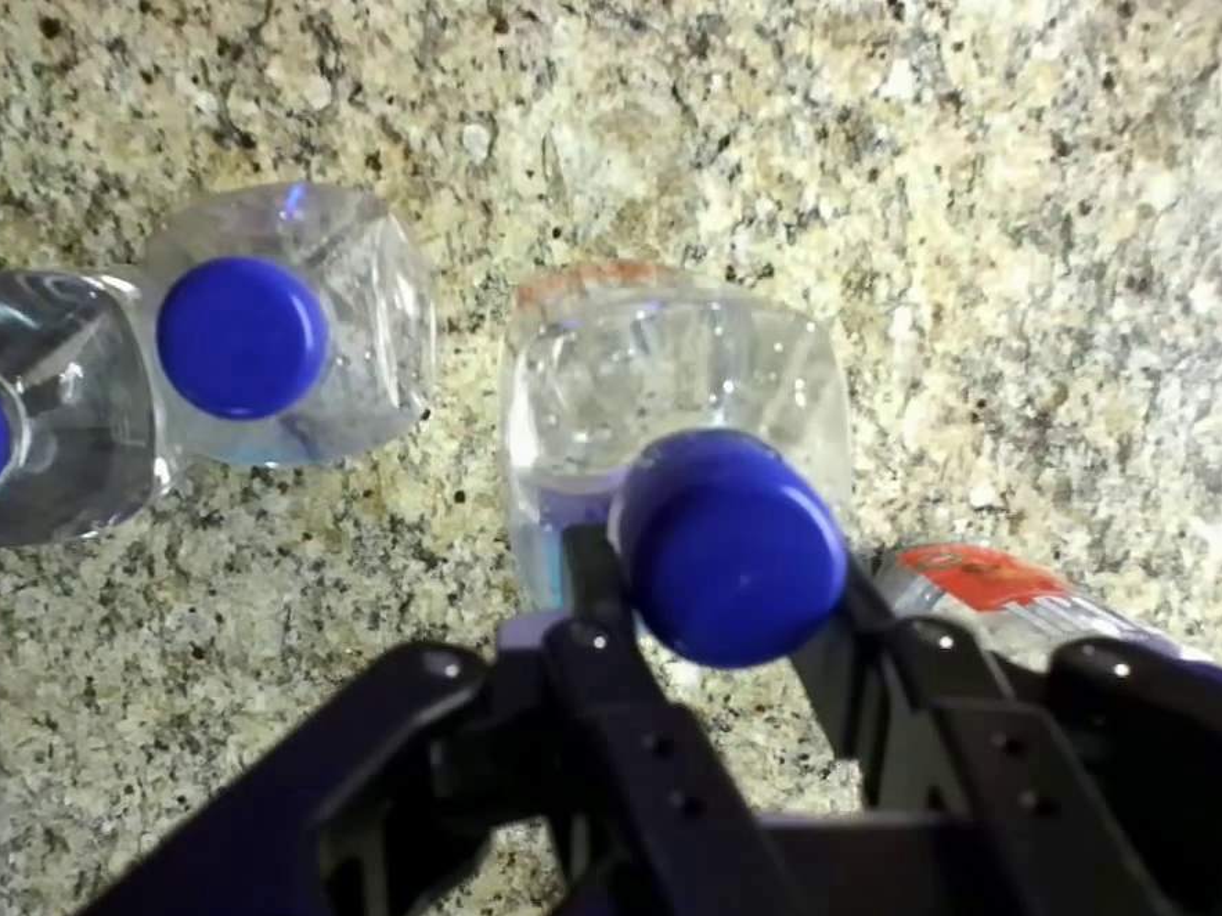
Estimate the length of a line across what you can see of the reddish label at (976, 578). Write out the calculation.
Real size: about 5.4 cm
Edges: (908, 567), (1066, 594)
Apparent size = sqrt((1066 - 908)^2 + (594 - 567)^2) = 160 px
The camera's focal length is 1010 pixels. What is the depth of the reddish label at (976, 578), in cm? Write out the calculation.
Depth = focal length * real size / apparent size = 1010 * 5.4 / 160 = 34.1 cm
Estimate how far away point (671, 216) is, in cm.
36.0
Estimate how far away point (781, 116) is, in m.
0.35
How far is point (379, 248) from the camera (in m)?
0.23
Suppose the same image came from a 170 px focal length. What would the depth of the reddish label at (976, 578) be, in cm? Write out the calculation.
Depth = focal length * real size / apparent size = 170 * 5.4 / 160 = 5.7 cm
